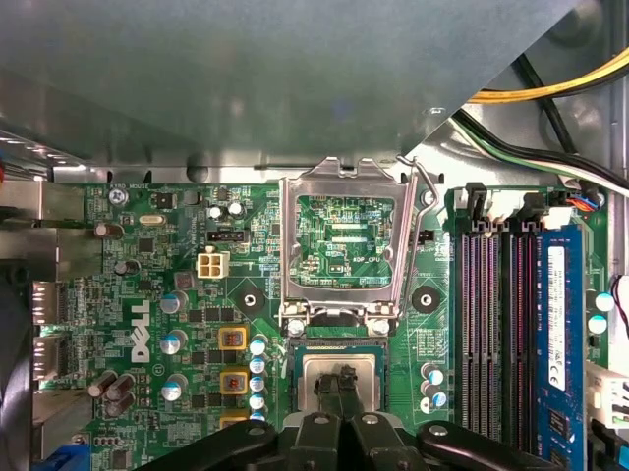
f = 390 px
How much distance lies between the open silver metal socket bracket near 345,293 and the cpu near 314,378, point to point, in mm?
37
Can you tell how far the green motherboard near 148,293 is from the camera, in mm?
165
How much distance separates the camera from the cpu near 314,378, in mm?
159
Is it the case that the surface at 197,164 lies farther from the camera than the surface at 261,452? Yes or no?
Yes.
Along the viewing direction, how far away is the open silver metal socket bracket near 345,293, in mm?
160
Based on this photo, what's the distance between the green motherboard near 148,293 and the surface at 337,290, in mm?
80
